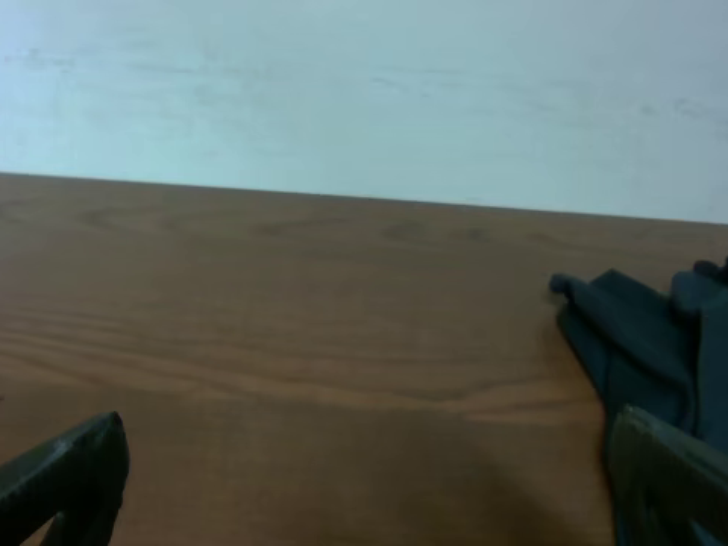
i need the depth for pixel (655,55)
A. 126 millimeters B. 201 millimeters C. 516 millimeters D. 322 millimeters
C. 516 millimeters
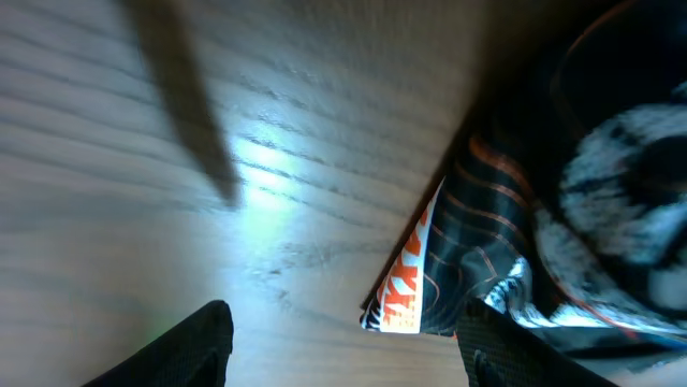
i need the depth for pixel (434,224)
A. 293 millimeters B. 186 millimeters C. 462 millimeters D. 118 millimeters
D. 118 millimeters
